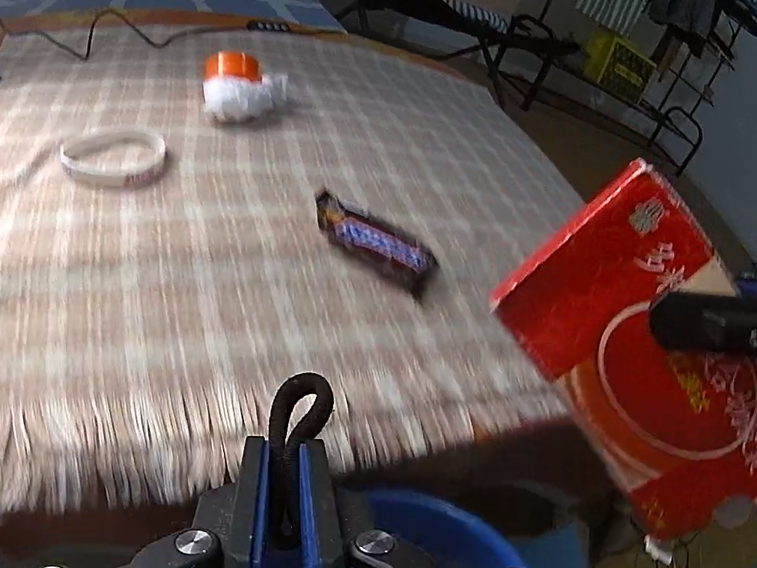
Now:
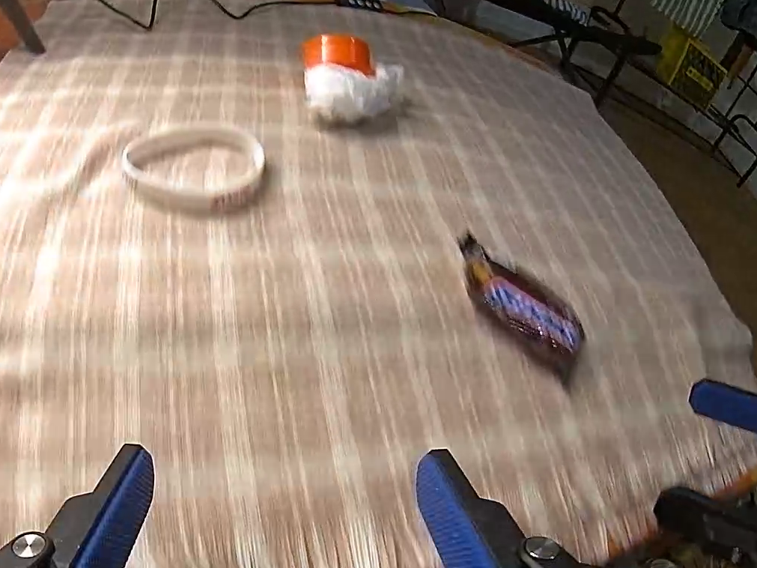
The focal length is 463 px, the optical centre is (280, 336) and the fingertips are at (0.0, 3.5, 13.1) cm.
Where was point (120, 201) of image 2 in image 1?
[59, 184]
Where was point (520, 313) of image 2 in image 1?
[367, 243]
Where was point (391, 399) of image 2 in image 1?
[254, 305]
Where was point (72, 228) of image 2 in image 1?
[23, 204]
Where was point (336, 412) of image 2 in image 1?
[210, 314]
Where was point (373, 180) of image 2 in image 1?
[253, 161]
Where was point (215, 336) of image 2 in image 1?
[122, 267]
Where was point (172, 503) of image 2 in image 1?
[86, 374]
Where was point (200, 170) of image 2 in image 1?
[119, 159]
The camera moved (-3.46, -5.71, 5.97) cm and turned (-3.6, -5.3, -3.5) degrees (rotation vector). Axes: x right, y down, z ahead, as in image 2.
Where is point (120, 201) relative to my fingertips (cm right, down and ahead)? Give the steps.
Same point in image 1: (59, 184)
Lens distortion: too large to triangulate
Depth ≈ 20.8 cm
Right of the camera ≈ -7.7 cm
Down from the camera ≈ -6.5 cm
From the fingertips = (right, down, depth) - fingertips = (-7.7, -6.5, 20.8) - (0.0, 3.5, 13.1) = (-7.7, -10.0, 7.7) cm
Between the fingers? no
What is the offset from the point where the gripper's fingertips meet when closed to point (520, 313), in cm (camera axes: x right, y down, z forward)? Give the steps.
Same point in image 1: (367, 243)
Lens distortion: too large to triangulate
Depth ≈ 19.9 cm
Right of the camera ≈ 11.4 cm
Down from the camera ≈ -1.1 cm
From the fingertips = (right, down, depth) - fingertips = (11.4, -1.1, 19.9) - (0.0, 3.5, 13.1) = (11.4, -4.6, 6.8) cm
Between the fingers? no
